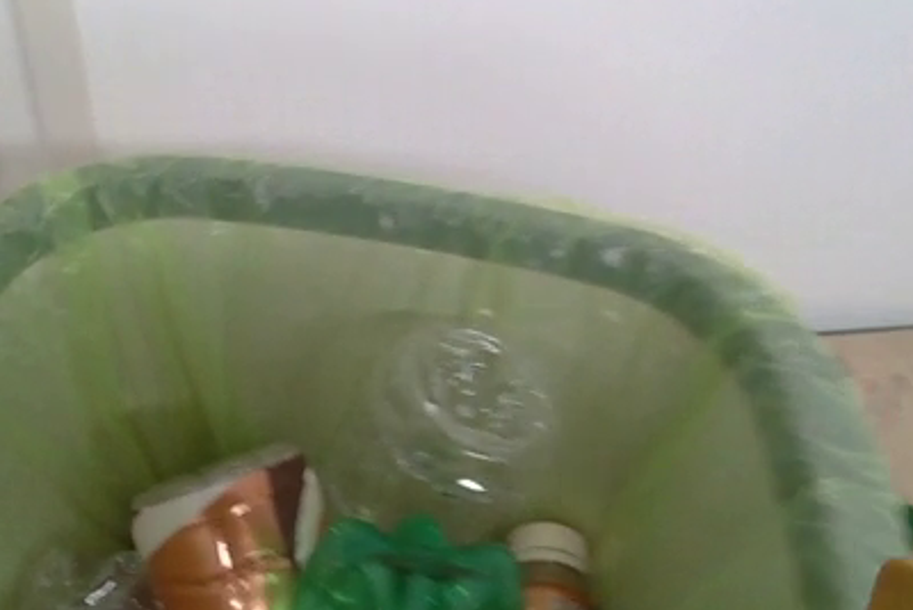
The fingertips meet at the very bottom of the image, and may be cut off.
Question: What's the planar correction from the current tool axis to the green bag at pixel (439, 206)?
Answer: 0.008 m to the right and 0.032 m down

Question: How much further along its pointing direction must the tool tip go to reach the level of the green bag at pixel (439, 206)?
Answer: roughly 0.198 m

